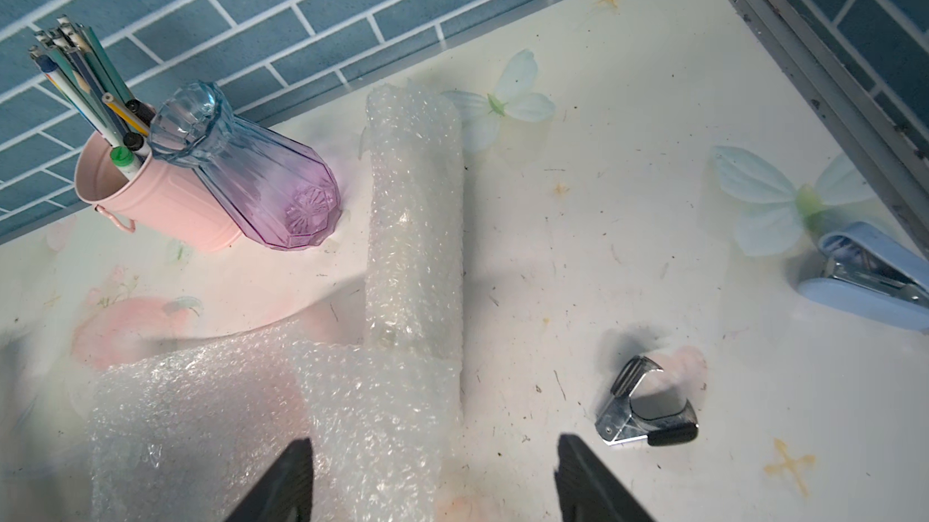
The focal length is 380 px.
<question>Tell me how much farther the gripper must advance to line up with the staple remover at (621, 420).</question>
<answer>Approx. 104 mm.</answer>
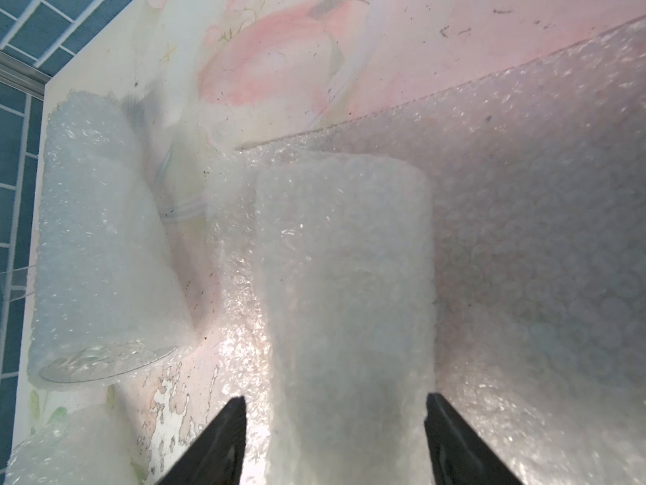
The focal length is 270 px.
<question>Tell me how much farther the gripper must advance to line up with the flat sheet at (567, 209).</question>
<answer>Approx. 64 mm.</answer>
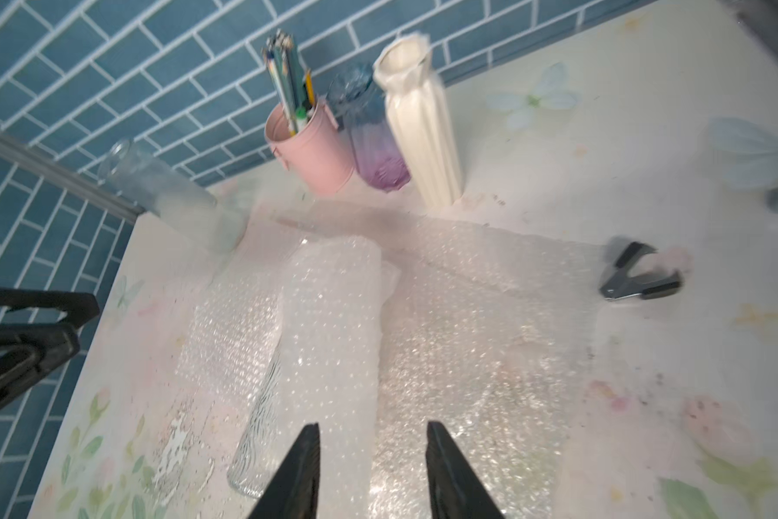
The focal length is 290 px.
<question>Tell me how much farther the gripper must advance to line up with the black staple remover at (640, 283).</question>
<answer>Approx. 178 mm.</answer>
